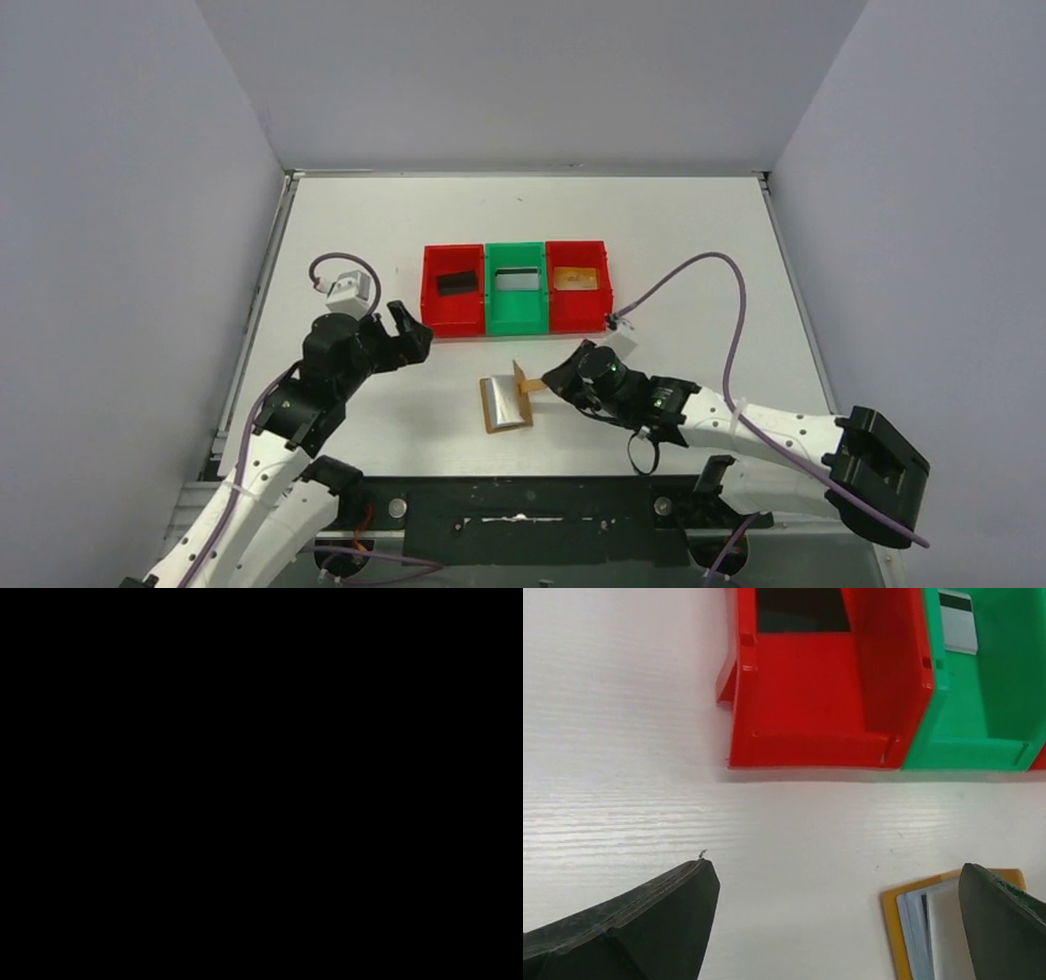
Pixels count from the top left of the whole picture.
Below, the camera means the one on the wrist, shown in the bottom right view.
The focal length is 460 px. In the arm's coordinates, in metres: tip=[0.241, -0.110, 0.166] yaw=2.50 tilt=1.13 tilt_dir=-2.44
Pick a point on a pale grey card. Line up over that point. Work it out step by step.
Pale grey card: at (959, 623)
Going straight down, the gripper lands at: (738, 888)
Gap right in the image ≈ 0.174 m
Gap up in the image ≈ 0.228 m
Image right, in the arm's axes = (cos(yaw), sin(yaw)) = (cos(2.50), sin(2.50)) = (-0.801, 0.598)
Image up, in the arm's axes = (-sin(yaw), cos(yaw)) = (-0.598, -0.801)
Move = gap right × image right + gap up × image up = 0.174 × (-0.801, 0.598) + 0.228 × (-0.598, -0.801) = (-0.276, -0.079) m
Target = tip + move = (0.241, -0.110) + (-0.276, -0.079) = (-0.035, -0.189) m
Distance to move = √((-0.276)² + (-0.079)²) = 0.287 m
Already lined up (within 0.02 m)? 0.287 ≥ 0.02, so no
